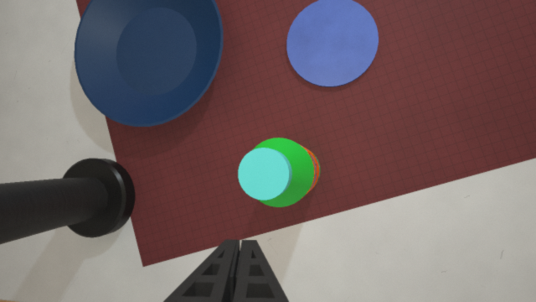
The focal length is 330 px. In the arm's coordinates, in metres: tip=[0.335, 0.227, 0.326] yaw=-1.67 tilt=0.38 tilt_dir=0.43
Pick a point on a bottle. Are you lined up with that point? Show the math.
Bottle: at (275, 172)
Going straight down, the gripper lands at: (304, 197)
Error right in the image ≈ -0.001 m
Error up in the image ≈ 0.029 m
Image right, in the arm's axes = (cos(yaw), sin(yaw)) = (cos(-1.67), sin(-1.67)) = (-0.099, -0.995)
Image up, in the arm's axes = (-sin(yaw), cos(yaw)) = (0.995, -0.099)
Move = error right × image right + error up × image up = -0.001 × (-0.099, -0.995) + 0.029 × (0.995, -0.099) = (0.029, -0.002) m
Goal = tip + move = (0.335, 0.227) + (0.029, -0.002) = (0.364, 0.225) m
Length of the move = √(0.029² + (-0.002)²) = 0.029 m
Lined up (within 0.02 m)? 0.029 ≥ 0.02, so no
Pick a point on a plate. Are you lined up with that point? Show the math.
Plate: at (147, 57)
Going straight down, the gripper lands at: (304, 197)
Error right in the image ≈ -0.182 m
Error up in the image ≈ 0.156 m
Image right, in the arm's axes = (cos(yaw), sin(yaw)) = (cos(-1.67), sin(-1.67)) = (-0.099, -0.995)
Image up, in the arm's axes = (-sin(yaw), cos(yaw)) = (0.995, -0.099)
Move = error right × image right + error up × image up = -0.182 × (-0.099, -0.995) + 0.156 × (0.995, -0.099) = (0.173, 0.166) m
Goal = tip + move = (0.335, 0.227) + (0.173, 0.166) = (0.508, 0.393) m
Length of the move = √(0.173² + 0.166²) = 0.240 m
Lined up (within 0.02 m)? 0.240 ≥ 0.02, so no
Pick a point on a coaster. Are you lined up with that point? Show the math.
Coaster: at (332, 42)
Going straight down, the gripper lands at: (304, 197)
Error right in the image ≈ 0.028 m
Error up in the image ≈ 0.161 m
Image right, in the arm's axes = (cos(yaw), sin(yaw)) = (cos(-1.67), sin(-1.67)) = (-0.099, -0.995)
Image up, in the arm's axes = (-sin(yaw), cos(yaw)) = (0.995, -0.099)
Move = error right × image right + error up × image up = 0.028 × (-0.099, -0.995) + 0.161 × (0.995, -0.099) = (0.157, -0.044) m
Goal = tip + move = (0.335, 0.227) + (0.157, -0.044) = (0.492, 0.183) m
Length of the move = √(0.157² + (-0.044)²) = 0.163 m
Lined up (within 0.02 m)? 0.163 ≥ 0.02, so no
